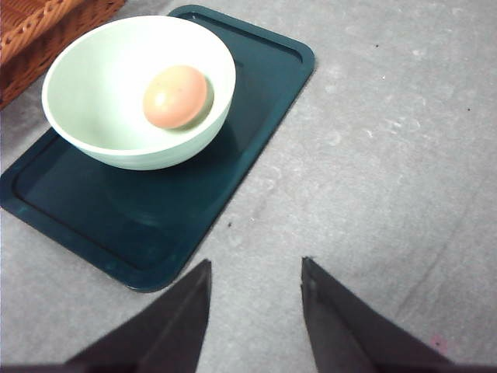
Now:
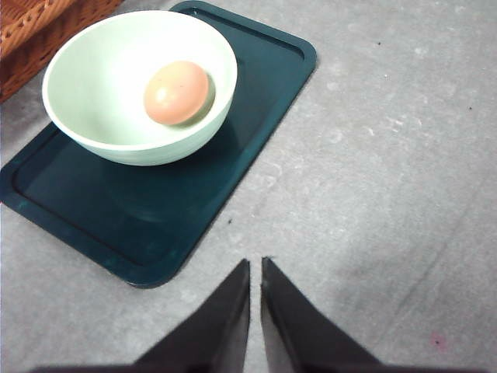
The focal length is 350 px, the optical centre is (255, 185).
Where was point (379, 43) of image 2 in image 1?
[377, 46]
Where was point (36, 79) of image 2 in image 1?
[36, 85]
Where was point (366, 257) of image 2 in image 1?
[366, 259]
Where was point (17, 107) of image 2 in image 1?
[17, 113]
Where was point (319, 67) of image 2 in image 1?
[317, 70]
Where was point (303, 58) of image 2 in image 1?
[301, 61]
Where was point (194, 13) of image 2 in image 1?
[193, 18]
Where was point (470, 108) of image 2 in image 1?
[469, 109]
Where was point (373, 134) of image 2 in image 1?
[371, 136]
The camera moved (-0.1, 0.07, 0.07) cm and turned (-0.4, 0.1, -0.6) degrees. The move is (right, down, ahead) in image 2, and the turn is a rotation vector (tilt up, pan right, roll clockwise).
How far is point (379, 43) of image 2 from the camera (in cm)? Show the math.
In image 1: (377, 46)
Lens distortion: small
With the camera's turn undone = (377, 46) rotated by (0.4, -0.1, 0.6) degrees = (378, 45)
Shift in y = 45 − 43 = 2 px, too small to triangulate
Estimated depth ≈ 35.2 cm
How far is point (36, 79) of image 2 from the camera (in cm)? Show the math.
In image 1: (36, 85)
Lens distortion: small
With the camera's turn undone = (36, 85) rotated by (0.4, -0.1, 0.6) degrees = (36, 80)
Shift in y = 80 − 79 = 1 px, too small to triangulate
Estimated depth ≈ 32.0 cm
